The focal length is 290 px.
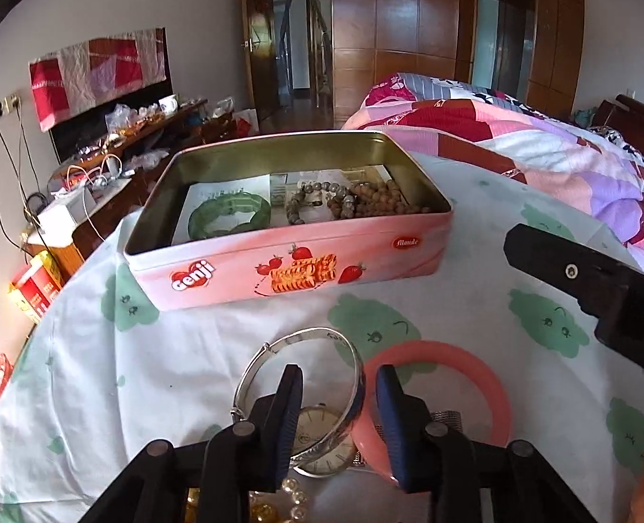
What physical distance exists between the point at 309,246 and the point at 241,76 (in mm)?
3050

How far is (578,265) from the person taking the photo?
70mm

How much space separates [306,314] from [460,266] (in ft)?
0.37

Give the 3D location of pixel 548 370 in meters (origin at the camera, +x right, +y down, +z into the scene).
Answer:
(0.128, 0.058, 0.120)

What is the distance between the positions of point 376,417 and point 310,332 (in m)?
0.06

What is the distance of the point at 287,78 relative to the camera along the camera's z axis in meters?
3.34

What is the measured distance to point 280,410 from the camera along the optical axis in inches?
3.20

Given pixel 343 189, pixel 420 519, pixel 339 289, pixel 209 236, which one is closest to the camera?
pixel 420 519

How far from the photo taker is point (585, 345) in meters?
0.12

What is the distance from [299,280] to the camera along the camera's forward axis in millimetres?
169

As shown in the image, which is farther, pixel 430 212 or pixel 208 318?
pixel 430 212

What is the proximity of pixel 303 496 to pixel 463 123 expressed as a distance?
811 millimetres

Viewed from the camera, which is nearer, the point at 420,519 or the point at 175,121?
the point at 420,519

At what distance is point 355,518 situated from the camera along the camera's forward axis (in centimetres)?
8.0

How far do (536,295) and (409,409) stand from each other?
150mm

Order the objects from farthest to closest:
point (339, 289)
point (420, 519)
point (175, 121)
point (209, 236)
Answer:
point (175, 121) > point (209, 236) > point (339, 289) > point (420, 519)

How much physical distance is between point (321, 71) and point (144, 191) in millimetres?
3234

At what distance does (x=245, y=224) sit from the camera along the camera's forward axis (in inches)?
7.56

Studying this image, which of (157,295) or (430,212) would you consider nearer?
(157,295)

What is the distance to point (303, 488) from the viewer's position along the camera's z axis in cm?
9.1

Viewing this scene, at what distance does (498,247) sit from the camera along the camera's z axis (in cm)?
20.1

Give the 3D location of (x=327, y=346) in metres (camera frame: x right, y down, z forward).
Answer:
(0.003, 0.043, 0.146)

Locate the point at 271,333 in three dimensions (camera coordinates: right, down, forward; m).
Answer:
(-0.028, 0.039, 0.153)
